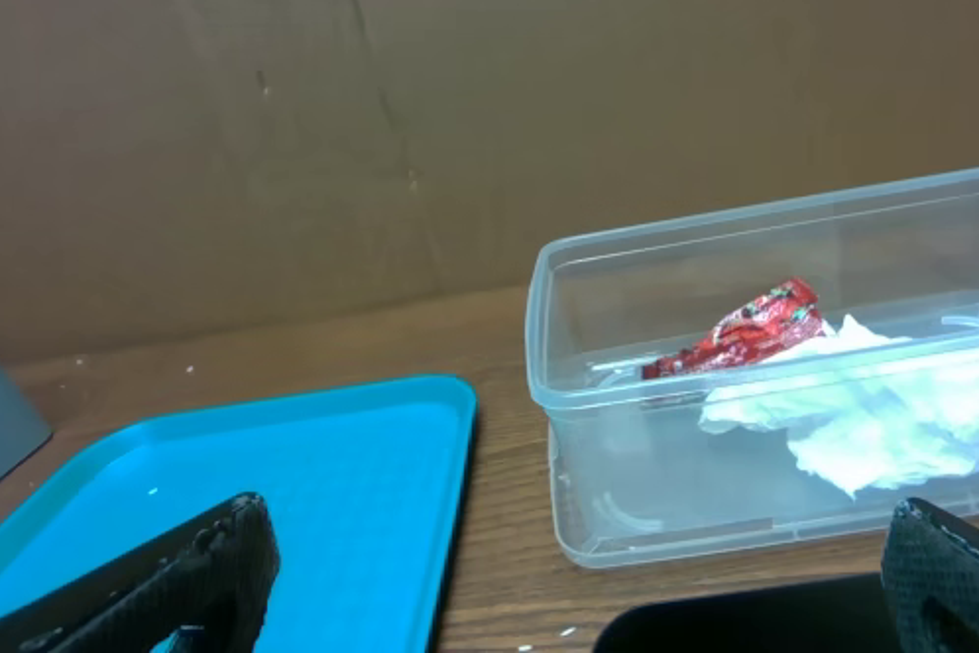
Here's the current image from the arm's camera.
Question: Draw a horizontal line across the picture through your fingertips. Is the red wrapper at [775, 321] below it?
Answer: no

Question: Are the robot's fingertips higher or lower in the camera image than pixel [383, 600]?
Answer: higher

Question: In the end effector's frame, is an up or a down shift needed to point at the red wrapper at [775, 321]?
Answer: down

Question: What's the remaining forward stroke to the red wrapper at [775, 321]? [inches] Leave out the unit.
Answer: 12

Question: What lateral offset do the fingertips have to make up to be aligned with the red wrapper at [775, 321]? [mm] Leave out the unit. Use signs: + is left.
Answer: -126

